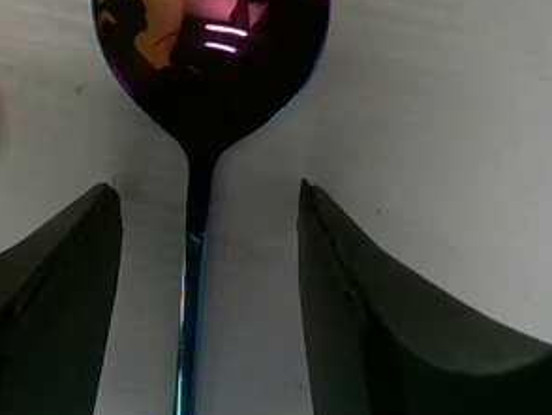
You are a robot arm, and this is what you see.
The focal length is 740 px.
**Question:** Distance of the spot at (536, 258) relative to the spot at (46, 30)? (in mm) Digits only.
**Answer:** 111

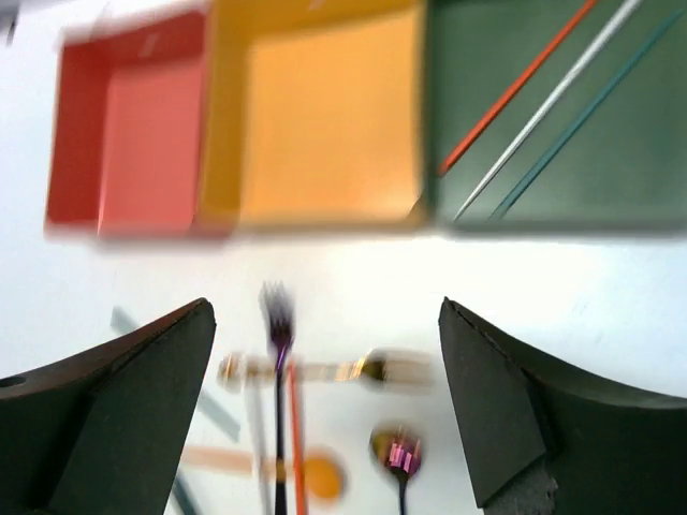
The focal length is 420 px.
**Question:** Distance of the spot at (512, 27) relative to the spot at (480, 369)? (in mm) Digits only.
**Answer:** 323

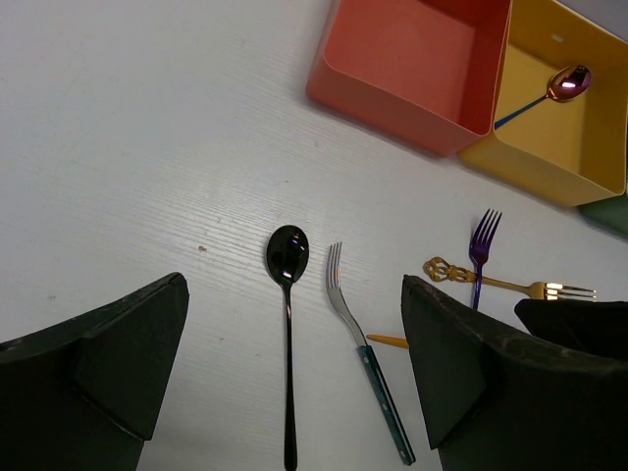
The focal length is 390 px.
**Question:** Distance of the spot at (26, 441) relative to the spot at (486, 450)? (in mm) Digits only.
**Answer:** 88

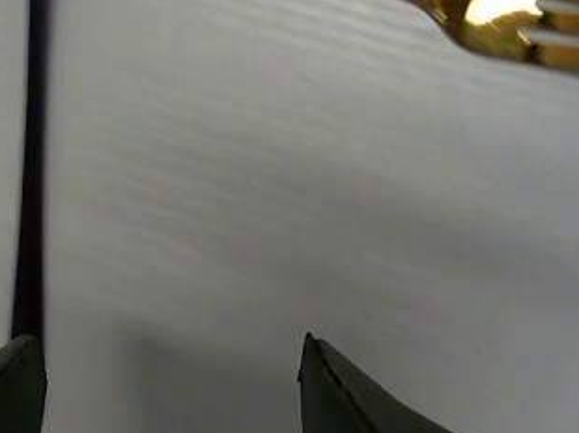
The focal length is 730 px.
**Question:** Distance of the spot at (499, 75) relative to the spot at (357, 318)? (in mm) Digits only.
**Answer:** 67

